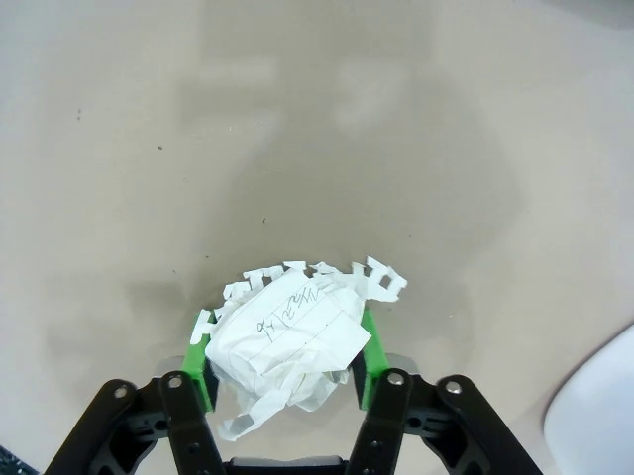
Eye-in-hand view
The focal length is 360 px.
1. What's the depth to the crumpled paper ball near 287,341?
a) 11.3 centimetres b) 20.9 centimetres
a) 11.3 centimetres
2. What's the depth to the spot at 596,291?
a) 15.0 centimetres b) 29.9 centimetres
a) 15.0 centimetres
3. What's the depth to the spot at 477,282?
a) 10.0 centimetres b) 14.3 centimetres
b) 14.3 centimetres
4. What's the depth to the spot at 440,59?
a) 10.5 centimetres b) 2.3 centimetres c) 4.9 centimetres d) 1.1 centimetres
a) 10.5 centimetres
5. What's the depth to the spot at 89,346?
a) 15.4 centimetres b) 10.0 centimetres c) 4.3 centimetres d) 6.6 centimetres
a) 15.4 centimetres
